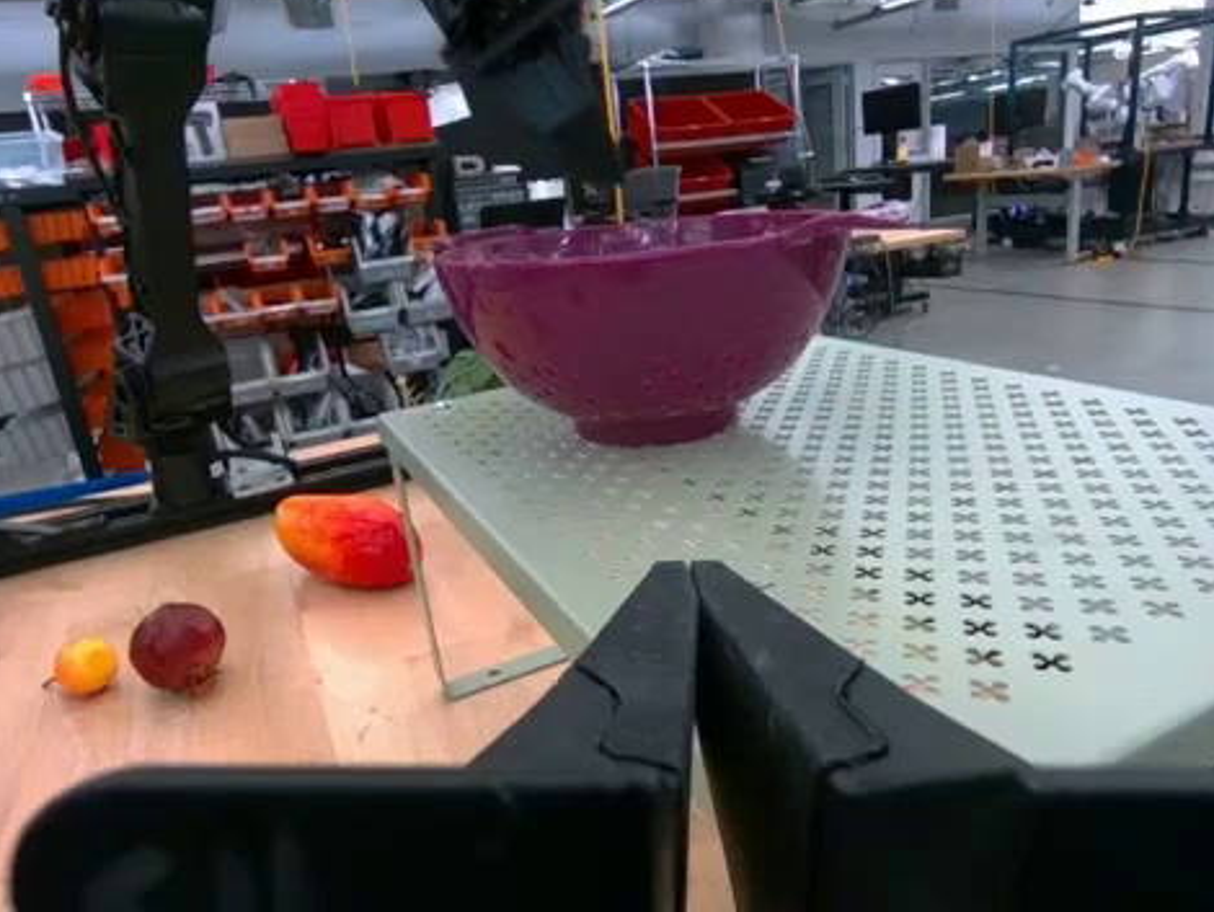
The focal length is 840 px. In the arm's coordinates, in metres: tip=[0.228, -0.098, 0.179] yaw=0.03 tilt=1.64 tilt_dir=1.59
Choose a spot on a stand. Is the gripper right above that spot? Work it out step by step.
Stand: pixel (1013, 499)
Where the gripper would land: (708, 854)
Offset right in the image ~ 0.095 m
Offset up in the image ~ 0.110 m
Image right, in the arm's axes = (cos(yaw), sin(yaw)) = (cos(0.03), sin(0.03)) = (1.000, 0.030)
Image up, in the arm's axes = (-sin(yaw), cos(yaw)) = (-0.030, 1.000)
Move = offset right * image right + offset up * image up = 0.095 * (1.000, 0.030) + 0.110 * (-0.030, 1.000) = (0.092, 0.113) m
Goal = tip + move = (0.228, -0.098) + (0.092, 0.113) = (0.320, 0.015) m
Distance to move = sqrt(0.092**2 + 0.113**2) = 0.146 m
Lined up (within 0.02 m)? 0.146 >= 0.02, so no
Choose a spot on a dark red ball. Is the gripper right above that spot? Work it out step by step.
Dark red ball: pixel (176, 644)
Where the gripper would land: (708, 854)
Offset right in the image ~ -0.260 m
Offset up in the image ~ 0.305 m
Image right, in the arm's axes = (cos(yaw), sin(yaw)) = (cos(0.03), sin(0.03)) = (1.000, 0.030)
Image up, in the arm's axes = (-sin(yaw), cos(yaw)) = (-0.030, 1.000)
Move = offset right * image right + offset up * image up = -0.260 * (1.000, 0.030) + 0.305 * (-0.030, 1.000) = (-0.269, 0.297) m
Goal = tip + move = (0.228, -0.098) + (-0.269, 0.297) = (-0.041, 0.199) m
Distance to move = sqrt((-0.269)**2 + 0.297**2) = 0.401 m
Lined up (within 0.02 m)? 0.401 >= 0.02, so no
